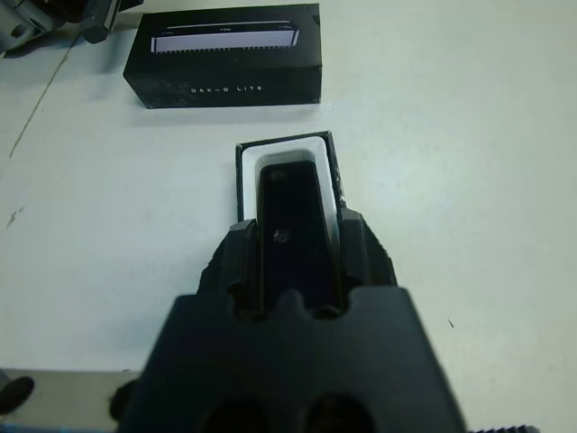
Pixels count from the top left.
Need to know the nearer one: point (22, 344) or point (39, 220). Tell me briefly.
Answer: That would be point (22, 344).
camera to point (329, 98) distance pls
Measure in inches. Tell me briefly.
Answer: It's 6.4 in away.
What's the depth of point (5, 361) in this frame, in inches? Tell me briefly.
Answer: I'd say 4.6 in.
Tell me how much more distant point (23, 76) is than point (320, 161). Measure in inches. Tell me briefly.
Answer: Approximately 2.2 in.
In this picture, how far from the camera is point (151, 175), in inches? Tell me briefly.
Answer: Its depth is about 5.8 in.
